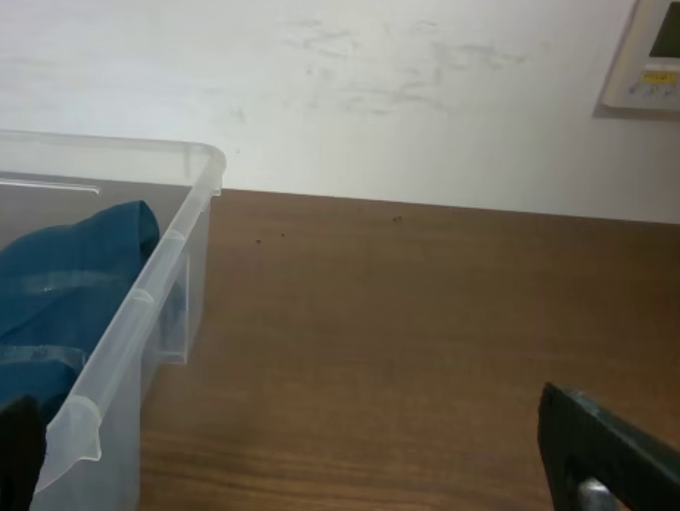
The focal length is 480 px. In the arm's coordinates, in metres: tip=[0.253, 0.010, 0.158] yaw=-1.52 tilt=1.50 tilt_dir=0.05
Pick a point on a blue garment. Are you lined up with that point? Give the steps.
Blue garment: at (8, 346)
Going straight down, the gripper lands: below the picture
Offset right in the picture ≈ -0.136 m
Offset up in the picture ≈ 0.126 m
Picture right, in the arm's axes = (cos(yaw), sin(yaw)) = (cos(-1.52), sin(-1.52)) = (0.051, -0.999)
Picture up, in the arm's axes = (-sin(yaw), cos(yaw)) = (0.999, 0.051)
Move = offset right × picture right + offset up × picture up = -0.136 × (0.051, -0.999) + 0.126 × (0.999, 0.051) = (0.119, 0.142) m
Goal = tip + move = (0.253, 0.010) + (0.119, 0.142) = (0.372, 0.152) m
Length of the move = √(0.119² + 0.142²) = 0.185 m
Lined up (within 0.02 m)? 0.185 ≥ 0.02, so no
